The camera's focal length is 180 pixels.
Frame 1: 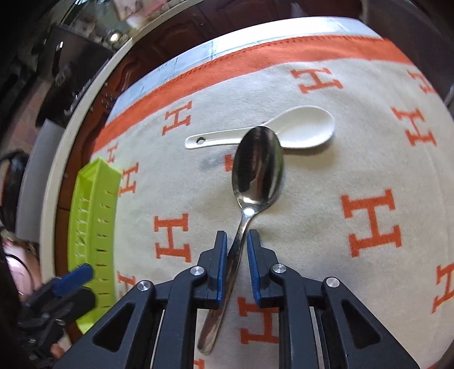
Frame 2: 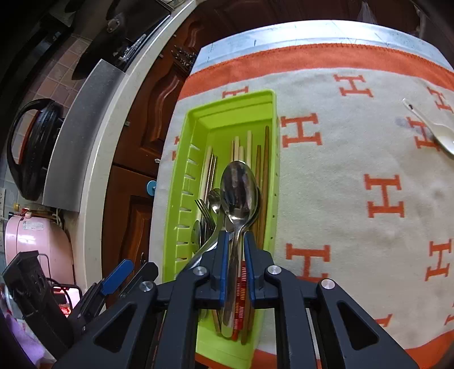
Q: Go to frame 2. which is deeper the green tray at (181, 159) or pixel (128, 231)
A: pixel (128, 231)
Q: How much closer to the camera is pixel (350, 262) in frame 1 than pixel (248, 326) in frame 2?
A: 6.7 centimeters
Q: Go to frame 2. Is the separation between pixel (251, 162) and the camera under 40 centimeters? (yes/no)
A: yes
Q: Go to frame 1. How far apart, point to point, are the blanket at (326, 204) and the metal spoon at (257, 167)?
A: 5.5 centimeters
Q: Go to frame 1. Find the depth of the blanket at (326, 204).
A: 10.9 centimeters
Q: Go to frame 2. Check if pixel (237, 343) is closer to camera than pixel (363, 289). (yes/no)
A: no
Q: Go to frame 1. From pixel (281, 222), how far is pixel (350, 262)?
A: 5.8 centimeters
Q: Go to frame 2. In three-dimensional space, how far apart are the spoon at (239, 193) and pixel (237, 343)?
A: 18.8 centimeters
